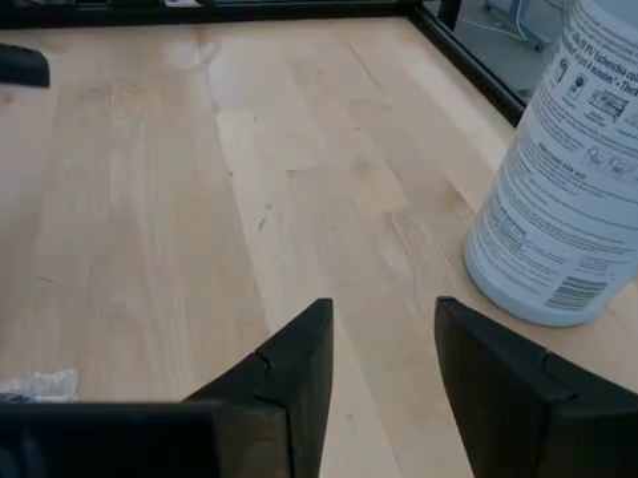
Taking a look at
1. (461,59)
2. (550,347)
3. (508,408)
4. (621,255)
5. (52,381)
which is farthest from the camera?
(461,59)

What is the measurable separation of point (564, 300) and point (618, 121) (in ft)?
0.400

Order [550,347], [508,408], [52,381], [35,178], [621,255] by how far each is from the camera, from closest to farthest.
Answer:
[508,408] → [621,255] → [52,381] → [550,347] → [35,178]

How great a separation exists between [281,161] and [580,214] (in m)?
0.242

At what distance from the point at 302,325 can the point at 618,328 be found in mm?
295

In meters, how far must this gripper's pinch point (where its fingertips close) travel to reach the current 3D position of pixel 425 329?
0.192

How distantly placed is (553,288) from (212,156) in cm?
28.5

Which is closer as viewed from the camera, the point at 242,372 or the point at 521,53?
the point at 242,372

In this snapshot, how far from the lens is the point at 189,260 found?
30.3 centimetres

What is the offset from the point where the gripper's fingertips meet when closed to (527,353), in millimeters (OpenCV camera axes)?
(19, 0, -38)

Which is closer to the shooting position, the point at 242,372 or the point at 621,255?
the point at 242,372

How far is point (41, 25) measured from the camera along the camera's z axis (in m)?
0.504

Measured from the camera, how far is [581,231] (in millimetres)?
217

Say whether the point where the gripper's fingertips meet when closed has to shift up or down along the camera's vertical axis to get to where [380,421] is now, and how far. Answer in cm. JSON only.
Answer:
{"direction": "down", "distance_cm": 8.8}

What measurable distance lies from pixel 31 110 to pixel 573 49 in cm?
43.7

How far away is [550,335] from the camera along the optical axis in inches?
11.06

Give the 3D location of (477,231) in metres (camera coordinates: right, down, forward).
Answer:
(0.108, -0.005, 0.286)

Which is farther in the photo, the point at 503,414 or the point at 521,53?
the point at 521,53

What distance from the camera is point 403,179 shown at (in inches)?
14.74

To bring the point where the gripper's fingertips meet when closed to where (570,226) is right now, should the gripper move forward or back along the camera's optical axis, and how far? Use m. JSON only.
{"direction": "forward", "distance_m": 0.110}

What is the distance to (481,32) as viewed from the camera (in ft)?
8.476

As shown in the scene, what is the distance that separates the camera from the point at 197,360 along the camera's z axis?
262mm

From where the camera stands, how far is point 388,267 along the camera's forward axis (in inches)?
12.46

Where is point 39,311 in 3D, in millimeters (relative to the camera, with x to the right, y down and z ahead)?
(-174, 45, 273)

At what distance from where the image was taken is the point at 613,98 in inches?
6.88

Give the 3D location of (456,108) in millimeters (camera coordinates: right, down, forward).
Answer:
(149, -142, 456)

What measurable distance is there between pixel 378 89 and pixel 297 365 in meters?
0.446
